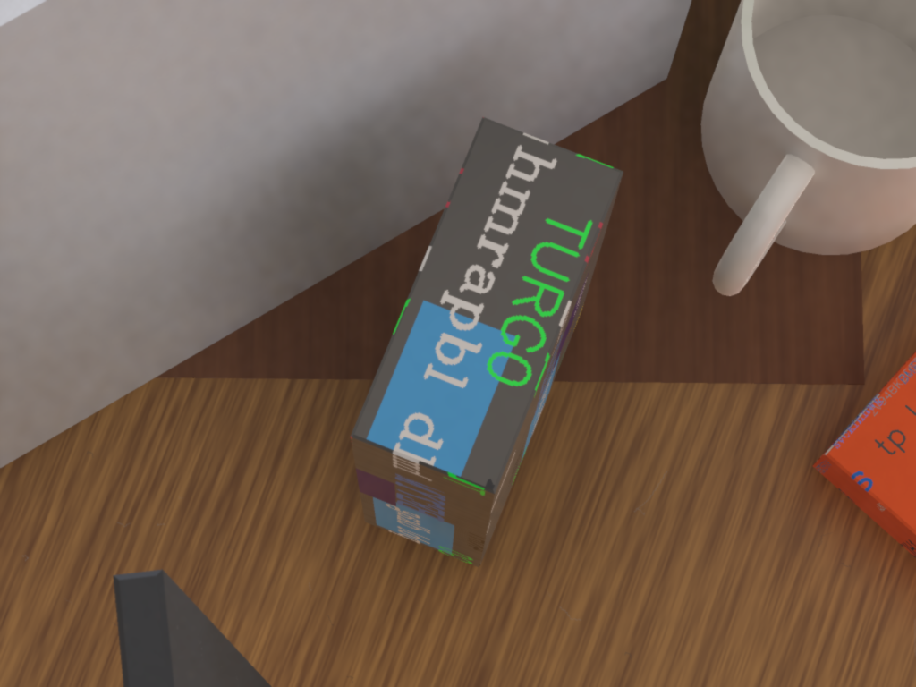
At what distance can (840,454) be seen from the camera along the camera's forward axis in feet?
2.551

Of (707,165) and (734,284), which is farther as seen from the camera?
(707,165)

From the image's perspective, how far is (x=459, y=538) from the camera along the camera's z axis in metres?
0.744

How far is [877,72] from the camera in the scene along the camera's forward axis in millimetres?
825

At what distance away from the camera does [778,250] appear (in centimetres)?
81.7

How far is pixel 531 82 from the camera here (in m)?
0.734

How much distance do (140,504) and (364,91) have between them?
0.676ft

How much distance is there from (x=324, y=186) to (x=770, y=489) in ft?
0.621

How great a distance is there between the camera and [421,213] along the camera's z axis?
0.806m

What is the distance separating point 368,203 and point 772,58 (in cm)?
15.7

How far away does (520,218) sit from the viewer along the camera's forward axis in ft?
2.107

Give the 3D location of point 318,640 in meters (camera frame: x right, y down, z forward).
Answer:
(-0.044, 0.094, 0.790)

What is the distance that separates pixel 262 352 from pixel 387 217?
63 millimetres

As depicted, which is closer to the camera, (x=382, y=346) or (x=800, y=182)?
(x=800, y=182)

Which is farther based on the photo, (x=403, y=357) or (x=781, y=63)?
(x=781, y=63)

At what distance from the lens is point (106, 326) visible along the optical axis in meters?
0.713

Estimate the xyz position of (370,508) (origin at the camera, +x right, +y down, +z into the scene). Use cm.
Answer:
(-2.6, 5.0, 75.7)

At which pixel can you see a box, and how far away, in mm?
(480,340), 636 mm
